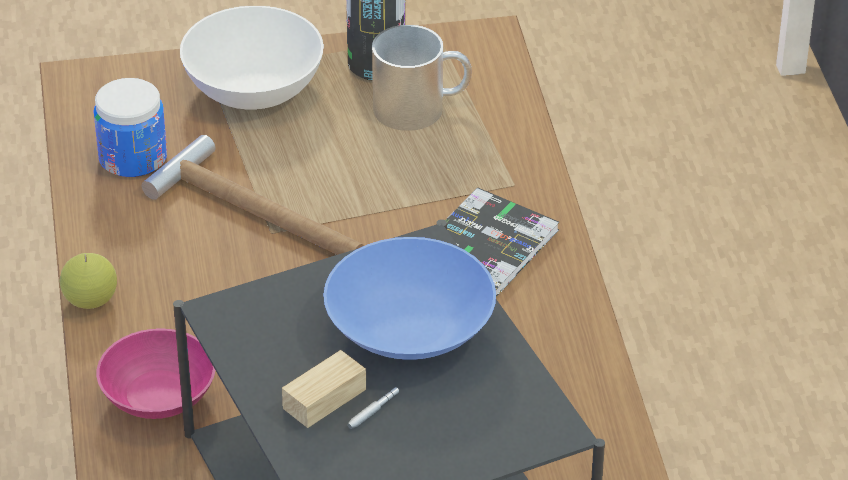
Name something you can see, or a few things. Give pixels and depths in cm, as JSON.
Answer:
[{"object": "mug", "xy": [411, 77], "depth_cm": 312.5}]

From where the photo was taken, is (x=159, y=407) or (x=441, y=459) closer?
(x=441, y=459)

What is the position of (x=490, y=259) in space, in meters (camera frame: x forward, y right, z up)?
(2.981, 0.079, -0.023)

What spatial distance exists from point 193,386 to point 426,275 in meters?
0.334

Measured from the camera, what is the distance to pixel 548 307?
9.640 ft

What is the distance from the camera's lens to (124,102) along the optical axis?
10.065 ft

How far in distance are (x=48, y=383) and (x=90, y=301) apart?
113.9 cm

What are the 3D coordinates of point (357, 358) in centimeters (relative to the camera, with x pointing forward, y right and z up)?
(259.1, -6.8, -12.2)

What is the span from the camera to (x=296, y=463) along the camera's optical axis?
248.0 cm

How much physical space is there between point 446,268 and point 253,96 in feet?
1.894

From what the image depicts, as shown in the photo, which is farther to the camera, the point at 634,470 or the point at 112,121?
the point at 112,121

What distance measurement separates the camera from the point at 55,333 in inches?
161.35

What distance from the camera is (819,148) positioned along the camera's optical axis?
4456 mm

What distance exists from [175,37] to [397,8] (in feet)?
5.150

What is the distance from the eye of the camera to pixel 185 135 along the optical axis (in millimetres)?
3174

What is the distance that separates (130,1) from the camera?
15.683ft

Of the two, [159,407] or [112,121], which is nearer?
[159,407]

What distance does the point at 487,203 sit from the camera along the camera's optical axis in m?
3.057
